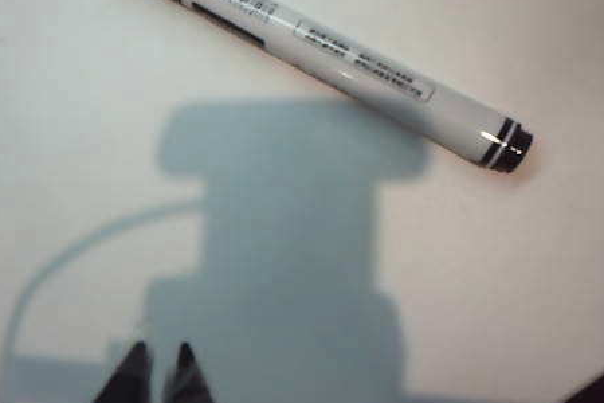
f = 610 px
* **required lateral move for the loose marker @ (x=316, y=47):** Right
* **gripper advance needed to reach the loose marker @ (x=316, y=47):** 10.5 cm
